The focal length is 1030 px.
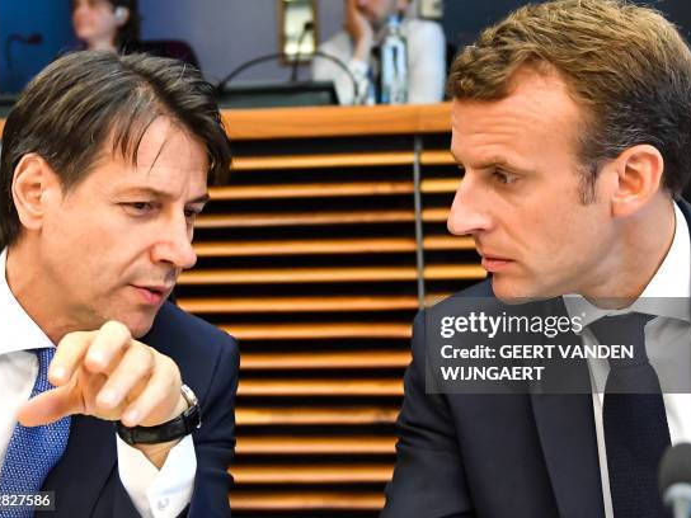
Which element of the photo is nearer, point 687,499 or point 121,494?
point 687,499

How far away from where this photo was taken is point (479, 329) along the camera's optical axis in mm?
1420

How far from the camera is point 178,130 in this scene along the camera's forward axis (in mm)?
1436

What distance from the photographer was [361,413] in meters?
2.24

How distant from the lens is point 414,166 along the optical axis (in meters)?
2.21

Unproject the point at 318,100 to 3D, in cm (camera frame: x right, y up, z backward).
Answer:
(-7, 42, -274)

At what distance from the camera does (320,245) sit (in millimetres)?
2258

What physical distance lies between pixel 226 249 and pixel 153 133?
0.89m

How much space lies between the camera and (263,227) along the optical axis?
229cm

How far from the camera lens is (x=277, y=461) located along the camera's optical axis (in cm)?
225

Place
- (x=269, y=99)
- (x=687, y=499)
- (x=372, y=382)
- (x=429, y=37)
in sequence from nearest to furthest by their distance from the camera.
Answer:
(x=687, y=499) < (x=372, y=382) < (x=269, y=99) < (x=429, y=37)

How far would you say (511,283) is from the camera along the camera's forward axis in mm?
1321

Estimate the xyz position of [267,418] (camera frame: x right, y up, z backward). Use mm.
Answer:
(-170, -347, -2242)

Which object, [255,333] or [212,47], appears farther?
[212,47]

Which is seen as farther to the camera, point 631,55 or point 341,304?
point 341,304

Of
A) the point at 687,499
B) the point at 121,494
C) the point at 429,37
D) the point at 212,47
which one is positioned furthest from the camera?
the point at 212,47

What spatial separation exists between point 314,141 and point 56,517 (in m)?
1.16

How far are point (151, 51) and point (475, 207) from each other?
660mm

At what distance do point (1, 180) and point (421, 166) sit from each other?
98 cm

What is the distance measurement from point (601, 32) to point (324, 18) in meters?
4.75

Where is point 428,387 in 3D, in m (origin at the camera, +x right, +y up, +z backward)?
(0.11, -0.17, -1.39)

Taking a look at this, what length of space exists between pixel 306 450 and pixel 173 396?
3.68ft

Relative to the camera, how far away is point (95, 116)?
1424mm
